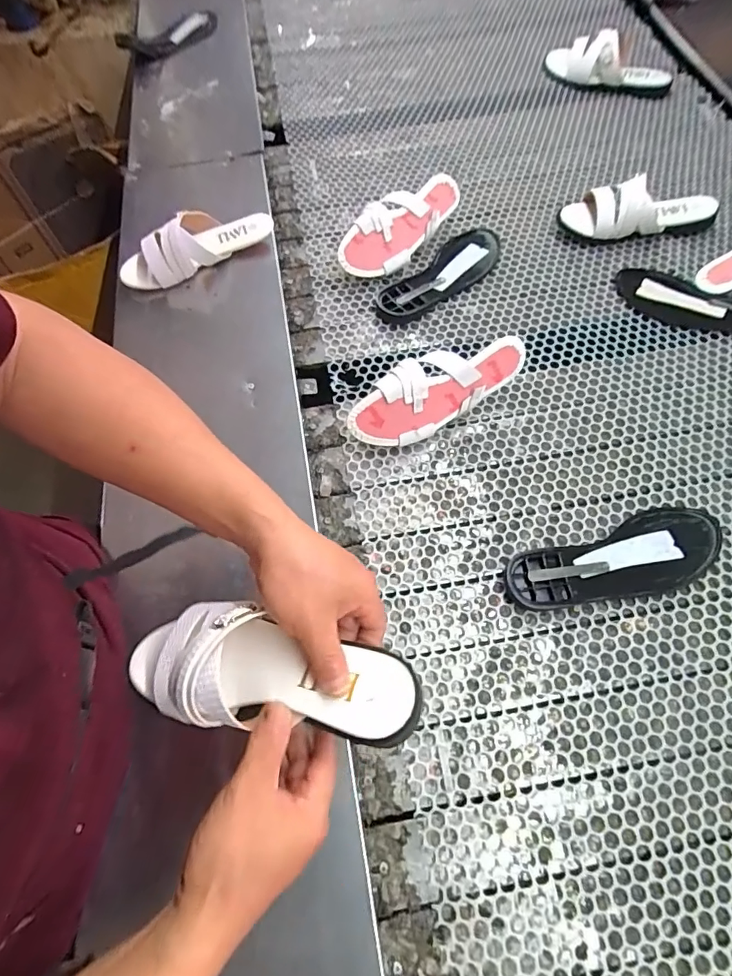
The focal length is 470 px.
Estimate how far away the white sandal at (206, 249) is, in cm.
68.1
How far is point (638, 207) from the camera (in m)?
0.676
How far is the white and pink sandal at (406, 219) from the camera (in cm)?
70.9
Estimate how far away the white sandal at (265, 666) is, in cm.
34.4
